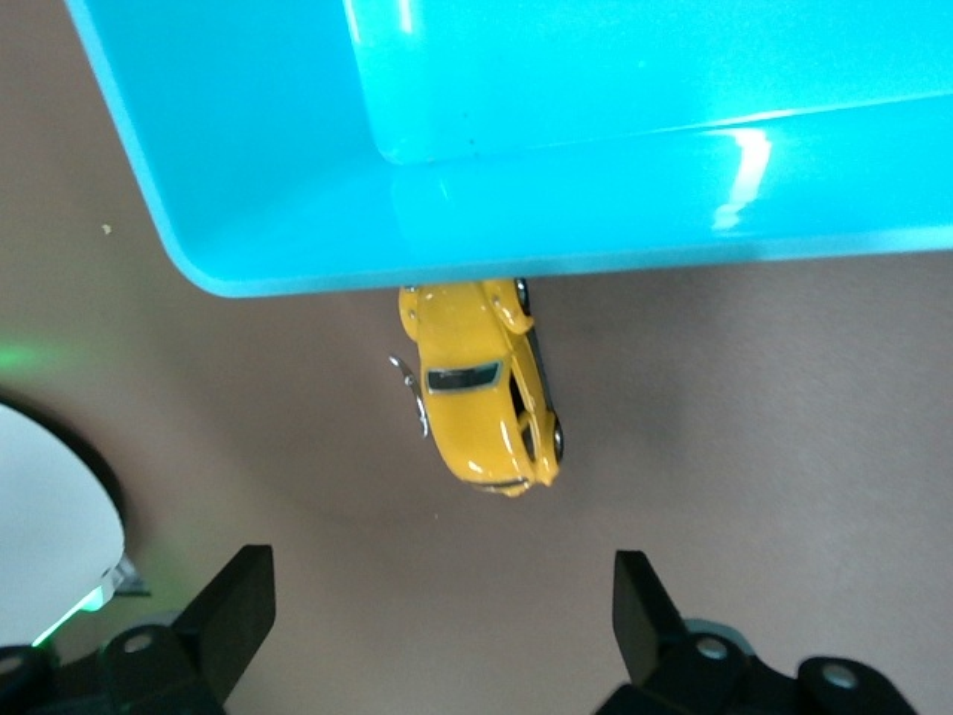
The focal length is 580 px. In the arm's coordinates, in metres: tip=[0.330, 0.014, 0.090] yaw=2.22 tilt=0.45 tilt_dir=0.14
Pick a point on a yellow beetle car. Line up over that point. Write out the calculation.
Yellow beetle car: pixel (484, 405)
Going straight down, the gripper lands at: (492, 451)
Offset right in the picture ~ -0.003 m
Offset up in the picture ~ 0.020 m
Picture right, in the arm's axes = (cos(yaw), sin(yaw)) = (cos(2.22), sin(2.22)) = (-0.605, 0.797)
Picture up, in the arm's axes = (-sin(yaw), cos(yaw)) = (-0.797, -0.605)
Move = offset right * picture right + offset up * picture up = -0.003 * (-0.605, 0.797) + 0.020 * (-0.797, -0.605) = (-0.014, -0.014) m
Goal = tip + move = (0.330, 0.014) + (-0.014, -0.014) = (0.316, 0.000) m
Length of the move = sqrt((-0.014)**2 + (-0.014)**2) = 0.01980 m
Lined up before moving (within 0.02 m)? 0.01980 < 0.02, so yes
